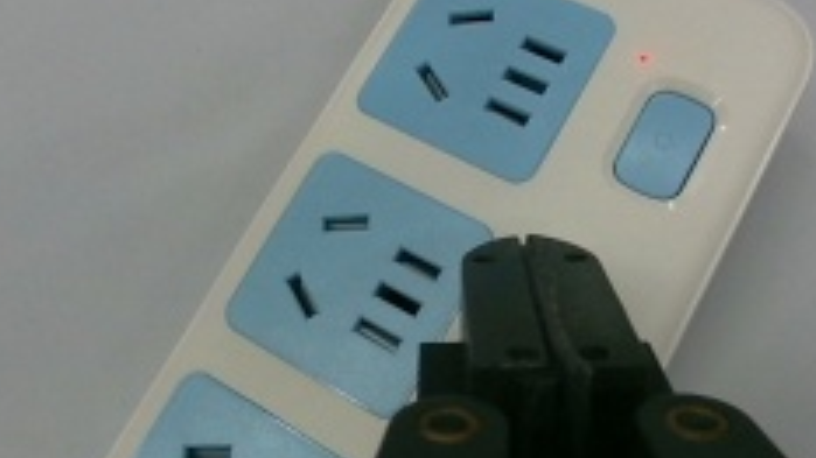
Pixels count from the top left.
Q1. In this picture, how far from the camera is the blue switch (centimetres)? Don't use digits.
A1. twelve centimetres

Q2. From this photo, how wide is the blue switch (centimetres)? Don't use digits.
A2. one centimetre

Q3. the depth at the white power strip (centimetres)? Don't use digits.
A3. twelve centimetres

